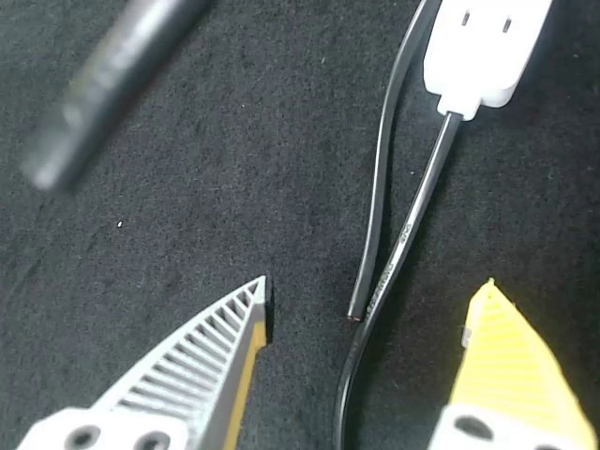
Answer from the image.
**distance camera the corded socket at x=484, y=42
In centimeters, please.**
Roughly 12.3 cm from the viewpoint.

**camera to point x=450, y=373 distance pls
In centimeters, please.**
Roughly 12.8 cm from the viewpoint.

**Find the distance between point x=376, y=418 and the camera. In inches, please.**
About 5.2 in.

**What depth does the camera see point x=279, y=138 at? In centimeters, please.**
Its depth is about 15.7 cm.

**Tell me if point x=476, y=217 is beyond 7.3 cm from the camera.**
Yes.

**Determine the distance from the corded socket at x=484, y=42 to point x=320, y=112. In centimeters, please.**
About 5.6 cm.

